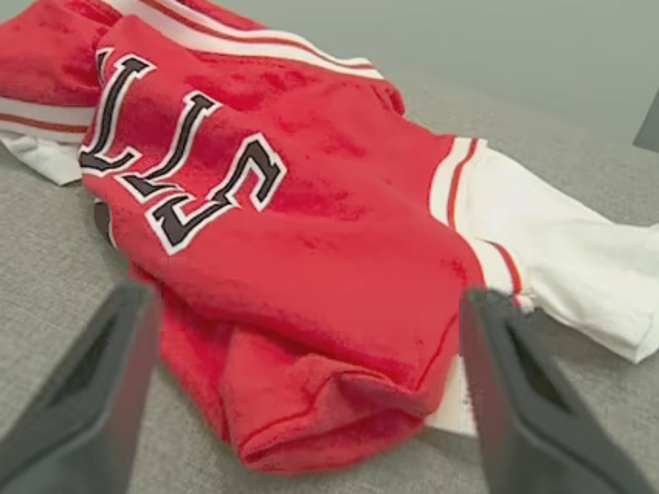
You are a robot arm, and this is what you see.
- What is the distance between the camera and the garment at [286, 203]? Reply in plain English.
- 11.0 inches from the camera.
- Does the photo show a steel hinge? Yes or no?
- no
